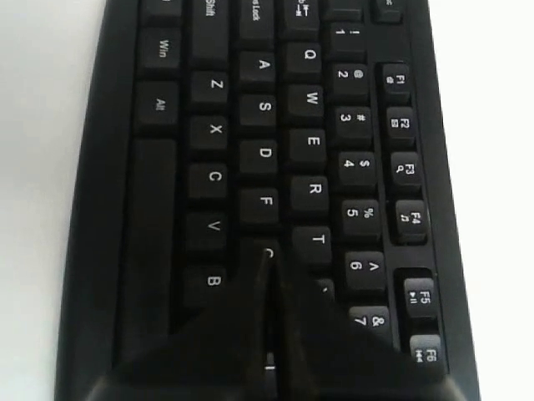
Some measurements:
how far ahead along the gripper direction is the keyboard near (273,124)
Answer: The keyboard near (273,124) is 5.6 centimetres ahead.
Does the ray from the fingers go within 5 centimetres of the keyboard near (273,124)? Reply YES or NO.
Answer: YES.
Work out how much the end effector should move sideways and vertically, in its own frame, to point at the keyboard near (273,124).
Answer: It's 0.2 centimetres right and 3.9 centimetres up in the gripper's frame.
